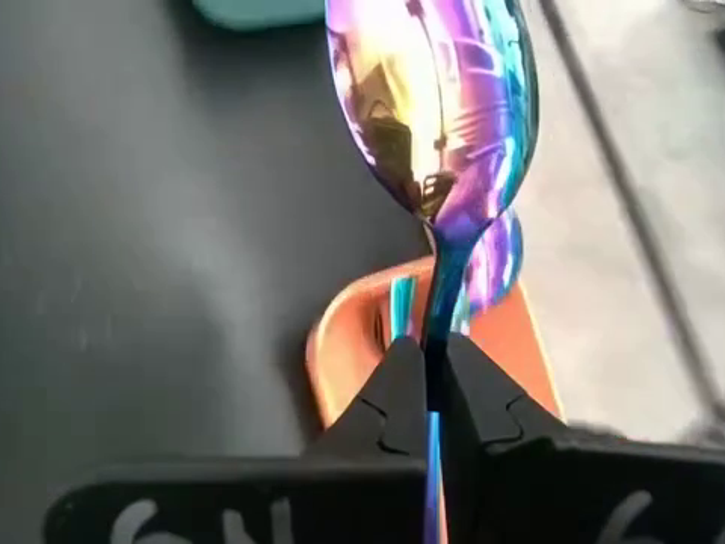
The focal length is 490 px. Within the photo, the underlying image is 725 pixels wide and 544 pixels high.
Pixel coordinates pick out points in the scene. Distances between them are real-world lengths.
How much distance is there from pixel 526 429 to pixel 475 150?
4.8 centimetres

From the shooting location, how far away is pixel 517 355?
0.331 m

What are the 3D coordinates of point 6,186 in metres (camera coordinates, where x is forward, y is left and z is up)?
(0.284, 0.205, 0.049)

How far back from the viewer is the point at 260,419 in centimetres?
32.0

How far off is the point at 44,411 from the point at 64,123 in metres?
0.172

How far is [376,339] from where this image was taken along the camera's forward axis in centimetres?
35.8

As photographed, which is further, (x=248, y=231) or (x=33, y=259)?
(x=248, y=231)

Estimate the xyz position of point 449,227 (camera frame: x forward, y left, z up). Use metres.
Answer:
(0.091, -0.016, 0.008)

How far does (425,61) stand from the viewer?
85 mm

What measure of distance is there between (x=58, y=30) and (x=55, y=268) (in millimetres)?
151

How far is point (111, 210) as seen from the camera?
0.304 m

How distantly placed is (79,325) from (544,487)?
11.91 inches

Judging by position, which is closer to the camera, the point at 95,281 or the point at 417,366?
the point at 417,366

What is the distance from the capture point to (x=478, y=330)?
34.7 centimetres

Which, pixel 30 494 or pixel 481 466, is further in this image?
pixel 30 494

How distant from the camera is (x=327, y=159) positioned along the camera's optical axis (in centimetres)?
37.1

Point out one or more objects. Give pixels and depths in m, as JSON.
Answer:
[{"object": "orange bin", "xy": [352, 342], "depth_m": 0.348}, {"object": "shiny iridescent bowl", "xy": [429, 91], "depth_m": 0.086}]

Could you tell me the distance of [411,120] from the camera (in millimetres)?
87
